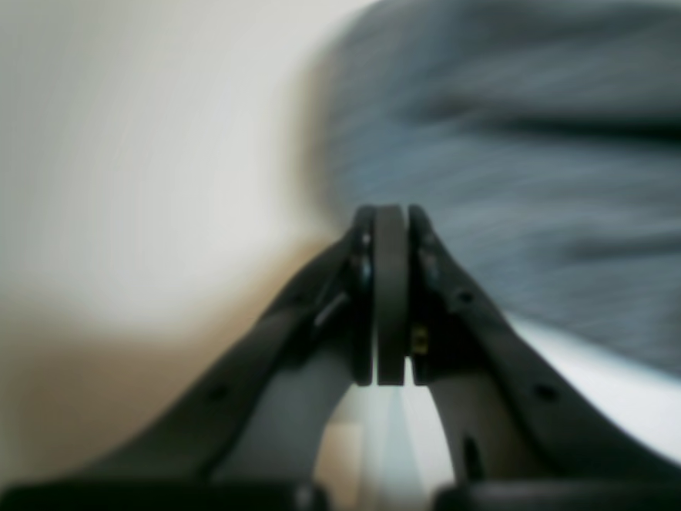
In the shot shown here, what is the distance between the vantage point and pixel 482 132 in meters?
0.152

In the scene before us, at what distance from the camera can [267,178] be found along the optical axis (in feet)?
0.522

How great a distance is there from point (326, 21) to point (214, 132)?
0.208 ft

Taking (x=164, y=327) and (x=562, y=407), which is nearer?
(x=562, y=407)

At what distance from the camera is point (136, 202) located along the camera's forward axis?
16.8 centimetres

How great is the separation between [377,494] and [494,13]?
178 millimetres

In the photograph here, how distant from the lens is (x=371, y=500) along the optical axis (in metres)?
0.127

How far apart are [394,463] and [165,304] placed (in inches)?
3.74

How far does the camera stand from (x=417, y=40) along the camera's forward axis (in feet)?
0.527

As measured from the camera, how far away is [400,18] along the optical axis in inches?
6.49

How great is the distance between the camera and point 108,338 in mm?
157

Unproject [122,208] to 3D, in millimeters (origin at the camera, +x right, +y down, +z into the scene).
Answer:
(-82, -18, 168)

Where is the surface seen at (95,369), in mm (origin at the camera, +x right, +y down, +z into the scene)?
(-85, 40, 156)

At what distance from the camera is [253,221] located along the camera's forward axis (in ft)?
0.512

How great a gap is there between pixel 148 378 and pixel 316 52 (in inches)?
5.33

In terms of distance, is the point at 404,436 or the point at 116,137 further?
the point at 116,137

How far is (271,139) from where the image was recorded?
0.534ft

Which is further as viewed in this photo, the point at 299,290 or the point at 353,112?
the point at 353,112

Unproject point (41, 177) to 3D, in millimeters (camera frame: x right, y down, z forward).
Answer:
(-118, -31, 179)

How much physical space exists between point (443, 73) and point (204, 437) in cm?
14.8

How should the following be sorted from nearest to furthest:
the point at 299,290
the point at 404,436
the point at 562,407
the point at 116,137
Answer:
the point at 562,407 → the point at 299,290 → the point at 404,436 → the point at 116,137

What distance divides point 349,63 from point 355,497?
15.4cm

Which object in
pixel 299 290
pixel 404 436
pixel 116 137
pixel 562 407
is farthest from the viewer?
pixel 116 137
